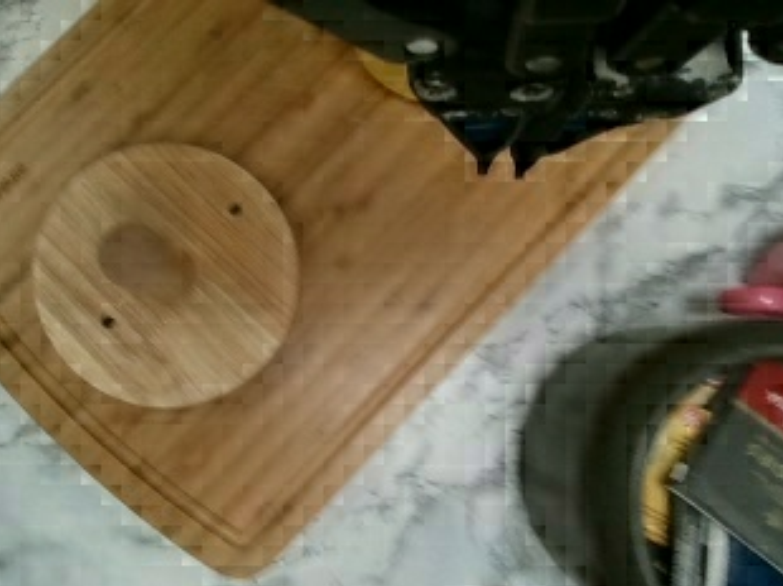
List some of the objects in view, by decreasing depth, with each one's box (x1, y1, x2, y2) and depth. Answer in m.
1. yellow round object: [359, 51, 417, 101], 0.435 m
2. round wooden lid: [33, 144, 298, 407], 0.369 m

